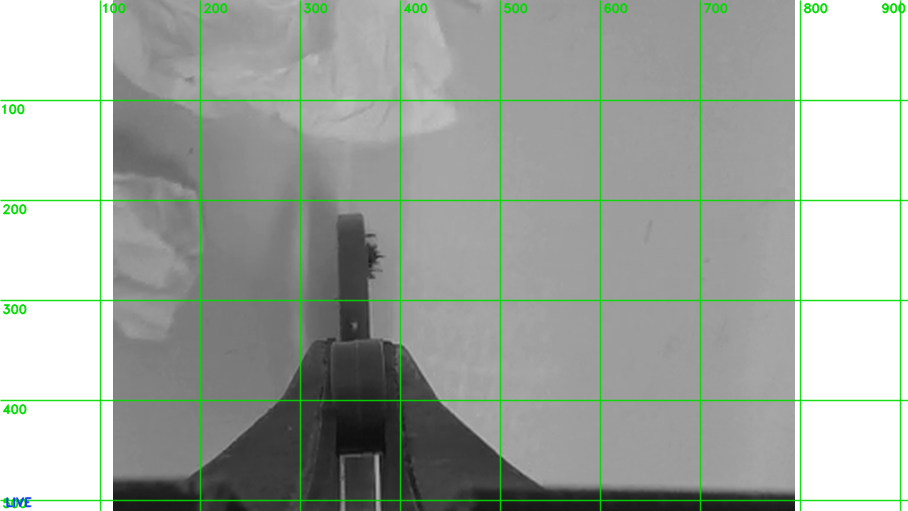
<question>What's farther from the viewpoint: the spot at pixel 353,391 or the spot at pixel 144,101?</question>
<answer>spot at pixel 144,101</answer>
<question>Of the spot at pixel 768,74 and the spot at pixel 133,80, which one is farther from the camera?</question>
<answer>spot at pixel 768,74</answer>
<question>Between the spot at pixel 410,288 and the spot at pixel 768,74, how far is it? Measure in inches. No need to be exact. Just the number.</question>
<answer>7</answer>
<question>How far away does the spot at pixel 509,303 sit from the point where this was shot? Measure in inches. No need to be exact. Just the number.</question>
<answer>11</answer>
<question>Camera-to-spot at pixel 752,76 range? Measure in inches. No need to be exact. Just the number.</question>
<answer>12</answer>
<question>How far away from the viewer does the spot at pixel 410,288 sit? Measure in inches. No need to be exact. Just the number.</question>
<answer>10</answer>
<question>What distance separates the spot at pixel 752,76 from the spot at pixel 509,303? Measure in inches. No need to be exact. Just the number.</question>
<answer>5</answer>
